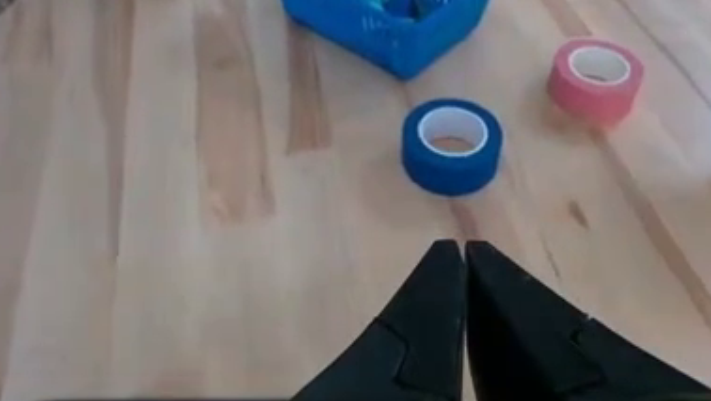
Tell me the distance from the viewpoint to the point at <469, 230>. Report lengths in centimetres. Its depth is about 34.9cm.
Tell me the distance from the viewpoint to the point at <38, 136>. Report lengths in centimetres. Its depth is about 40.5cm.
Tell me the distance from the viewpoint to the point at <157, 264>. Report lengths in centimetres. Its depth is about 34.0cm.
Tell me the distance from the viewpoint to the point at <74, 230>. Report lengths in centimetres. Its depth is about 35.7cm.
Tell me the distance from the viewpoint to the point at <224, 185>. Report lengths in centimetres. Its depth is about 37.5cm.
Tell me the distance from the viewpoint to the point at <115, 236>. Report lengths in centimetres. Its depth is about 35.3cm.
